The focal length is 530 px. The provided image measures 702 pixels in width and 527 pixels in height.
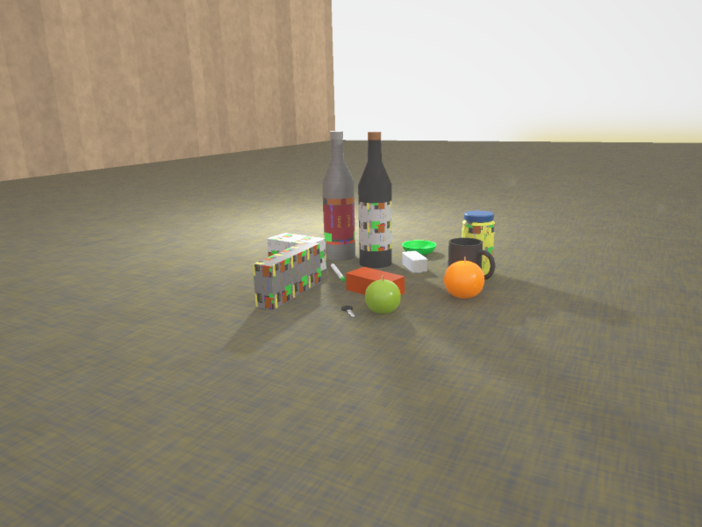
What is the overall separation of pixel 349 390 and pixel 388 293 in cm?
25.8

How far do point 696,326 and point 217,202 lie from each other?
5.618 ft

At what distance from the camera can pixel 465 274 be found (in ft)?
3.17

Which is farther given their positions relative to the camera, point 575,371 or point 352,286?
point 352,286

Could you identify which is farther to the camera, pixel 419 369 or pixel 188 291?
pixel 188 291

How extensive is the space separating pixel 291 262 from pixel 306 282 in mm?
75

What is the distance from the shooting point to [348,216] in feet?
4.10

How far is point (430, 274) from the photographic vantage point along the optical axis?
3.778ft

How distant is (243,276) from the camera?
1170 millimetres

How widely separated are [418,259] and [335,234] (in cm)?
21.7

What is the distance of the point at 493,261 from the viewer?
3.372 ft

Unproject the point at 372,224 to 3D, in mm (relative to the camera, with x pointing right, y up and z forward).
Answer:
(48, 87, 1177)

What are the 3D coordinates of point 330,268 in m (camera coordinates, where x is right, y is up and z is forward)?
(-0.047, -0.011, 1.213)

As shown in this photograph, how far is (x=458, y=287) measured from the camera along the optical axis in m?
0.97

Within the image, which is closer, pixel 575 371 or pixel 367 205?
pixel 575 371

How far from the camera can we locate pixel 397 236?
149.3 cm

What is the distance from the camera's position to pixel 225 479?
52.7 centimetres
